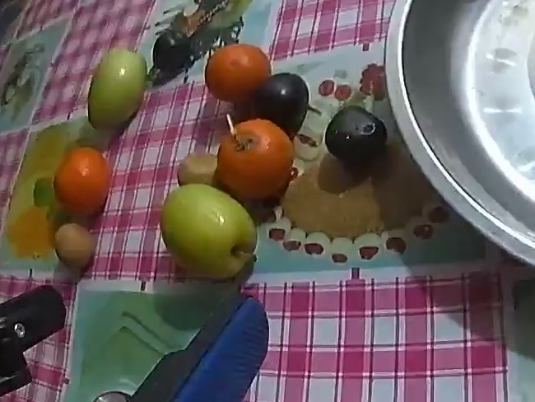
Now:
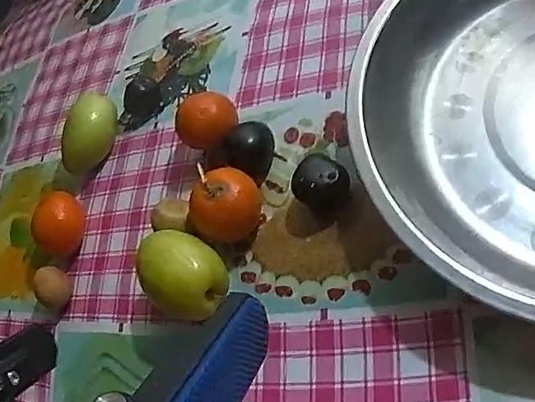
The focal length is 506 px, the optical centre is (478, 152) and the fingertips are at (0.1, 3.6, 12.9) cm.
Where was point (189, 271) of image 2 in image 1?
[215, 228]
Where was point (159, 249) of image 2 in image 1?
[184, 205]
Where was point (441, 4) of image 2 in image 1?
out of view
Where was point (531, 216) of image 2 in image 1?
out of view
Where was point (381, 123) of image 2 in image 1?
[421, 76]
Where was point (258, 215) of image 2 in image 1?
[290, 169]
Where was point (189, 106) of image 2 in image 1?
[220, 58]
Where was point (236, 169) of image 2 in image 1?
[267, 121]
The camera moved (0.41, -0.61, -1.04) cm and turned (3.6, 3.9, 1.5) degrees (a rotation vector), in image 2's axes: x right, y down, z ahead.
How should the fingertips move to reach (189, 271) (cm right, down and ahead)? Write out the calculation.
Match in image 1: (215, 228)
Lens distortion: too large to triangulate
Depth by eye ≈ 18.9 cm
Right of the camera ≈ -12.5 cm
Down from the camera ≈ 5.2 cm
From the fingertips = (right, down, depth) − fingertips = (-12.5, 5.2, 18.9) − (0.1, 3.6, 12.9) = (-12.6, 1.6, 6.0) cm
Would closing now pinch that exact spot? no
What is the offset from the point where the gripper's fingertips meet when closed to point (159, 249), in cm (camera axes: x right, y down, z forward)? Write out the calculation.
Match in image 1: (184, 205)
Lens distortion: too large to triangulate
Depth by eye ≈ 19.2 cm
Right of the camera ≈ -14.4 cm
Down from the camera ≈ 4.3 cm
From the fingertips = (right, down, depth) − fingertips = (-14.4, 4.3, 19.2) − (0.1, 3.6, 12.9) = (-14.5, 0.7, 6.3) cm
Would closing now pinch that exact spot? no
